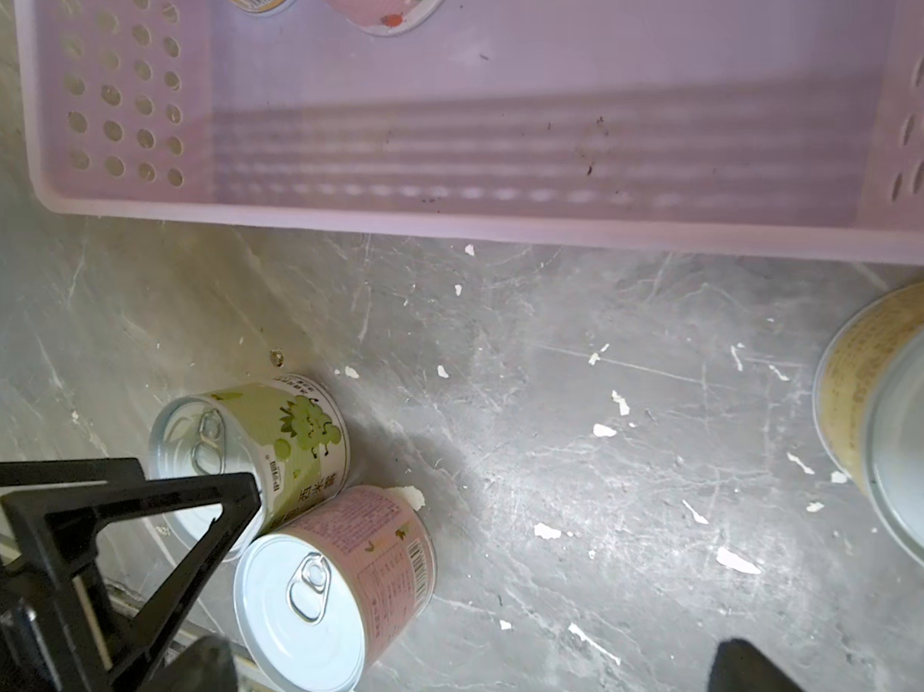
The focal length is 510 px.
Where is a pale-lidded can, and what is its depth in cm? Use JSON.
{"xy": [267, 430], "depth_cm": 23.7}
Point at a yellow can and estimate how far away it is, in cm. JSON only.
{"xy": [864, 347], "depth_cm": 15.6}
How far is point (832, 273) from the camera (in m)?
0.184
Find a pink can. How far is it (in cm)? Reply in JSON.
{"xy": [337, 577], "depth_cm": 21.7}
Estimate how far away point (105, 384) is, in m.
0.364
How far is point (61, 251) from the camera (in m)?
0.363
